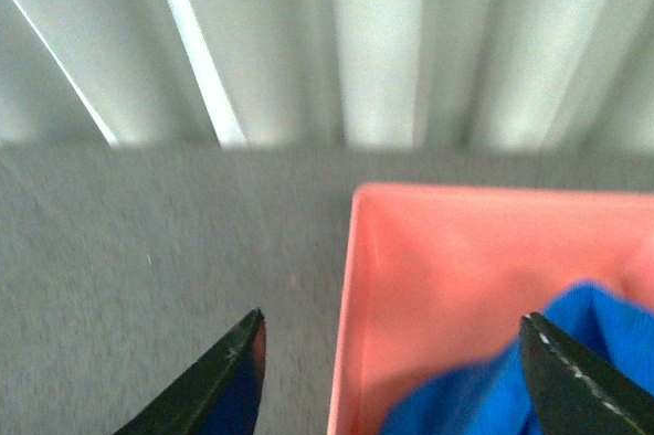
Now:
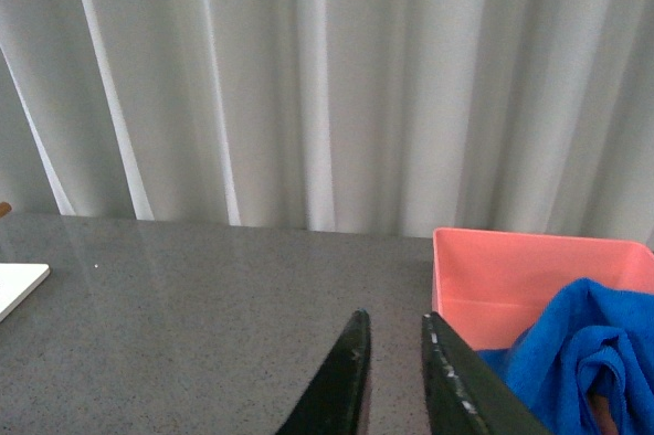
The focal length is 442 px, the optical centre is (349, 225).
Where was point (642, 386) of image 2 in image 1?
out of view
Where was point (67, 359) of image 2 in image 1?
out of view
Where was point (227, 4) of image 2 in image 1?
out of view
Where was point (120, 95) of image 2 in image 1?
out of view
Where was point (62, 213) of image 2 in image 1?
out of view
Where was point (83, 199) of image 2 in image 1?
out of view
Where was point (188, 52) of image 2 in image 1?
out of view
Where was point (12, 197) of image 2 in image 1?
out of view
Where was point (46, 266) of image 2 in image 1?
out of view
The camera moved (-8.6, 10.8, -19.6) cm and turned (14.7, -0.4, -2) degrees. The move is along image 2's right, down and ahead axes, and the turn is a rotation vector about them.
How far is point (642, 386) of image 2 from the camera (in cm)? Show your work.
In image 1: out of view, so can't triangulate
Depth ≈ 37.7 cm
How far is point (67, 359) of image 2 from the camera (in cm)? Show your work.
In image 1: out of view, so can't triangulate
Depth ≈ 48.5 cm
